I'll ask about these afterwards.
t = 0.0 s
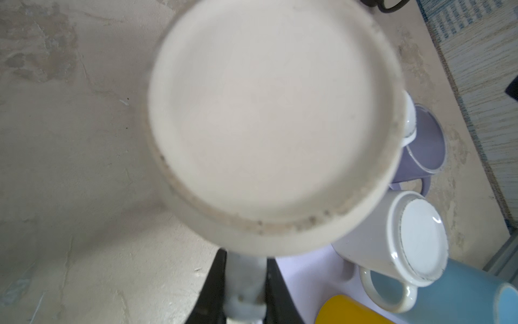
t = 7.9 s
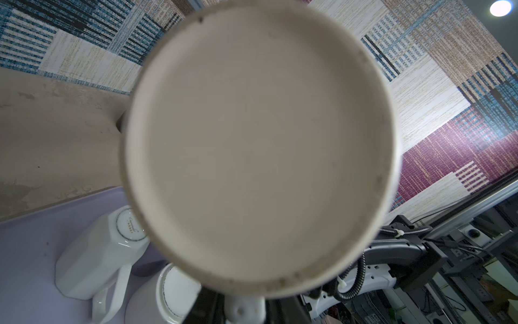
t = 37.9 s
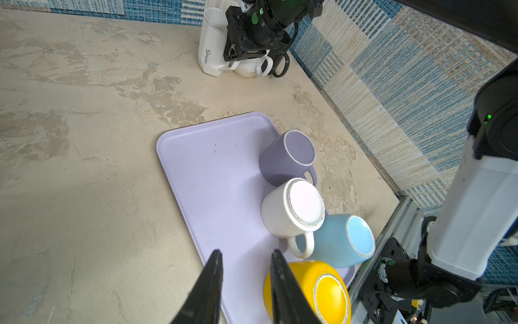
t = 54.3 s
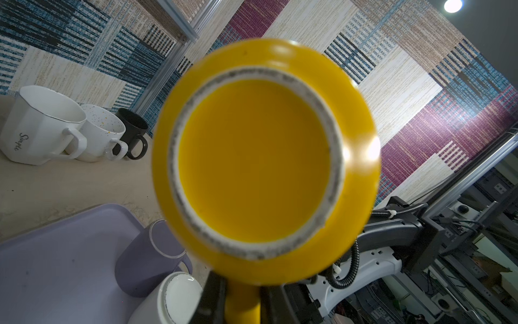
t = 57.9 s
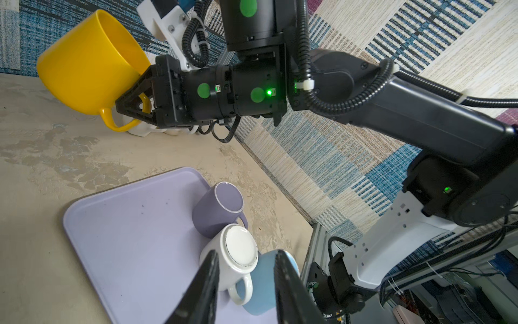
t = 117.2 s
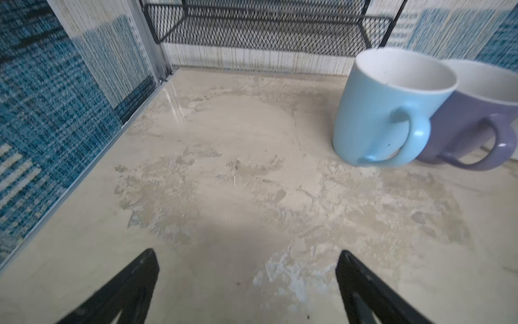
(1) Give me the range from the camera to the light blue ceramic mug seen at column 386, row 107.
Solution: Maybe 157 millimetres.
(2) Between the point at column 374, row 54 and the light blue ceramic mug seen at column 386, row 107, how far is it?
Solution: About 72 millimetres.
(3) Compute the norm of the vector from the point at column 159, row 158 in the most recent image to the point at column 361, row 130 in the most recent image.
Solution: That's roughly 244 millimetres.
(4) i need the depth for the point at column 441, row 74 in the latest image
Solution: 168 millimetres, roughly.
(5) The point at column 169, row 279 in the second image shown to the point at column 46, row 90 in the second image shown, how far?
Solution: Looks like 480 millimetres.
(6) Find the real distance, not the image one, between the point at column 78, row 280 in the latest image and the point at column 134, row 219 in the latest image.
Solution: About 58 millimetres apart.
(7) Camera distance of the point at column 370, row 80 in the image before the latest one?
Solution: It's 174 millimetres away.
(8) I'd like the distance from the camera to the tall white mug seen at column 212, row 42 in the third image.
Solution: Roughly 380 millimetres from the viewpoint.
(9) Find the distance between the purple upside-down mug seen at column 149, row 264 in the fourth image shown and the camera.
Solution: Maybe 281 millimetres.
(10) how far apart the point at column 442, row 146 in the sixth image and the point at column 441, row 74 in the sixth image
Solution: Estimated: 80 millimetres.
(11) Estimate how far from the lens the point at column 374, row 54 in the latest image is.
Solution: Approximately 193 millimetres.
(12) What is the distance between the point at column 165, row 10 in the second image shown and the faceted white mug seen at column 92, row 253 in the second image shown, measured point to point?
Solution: Estimated: 626 millimetres.
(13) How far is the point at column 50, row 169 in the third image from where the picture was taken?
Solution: 246 millimetres from the camera.
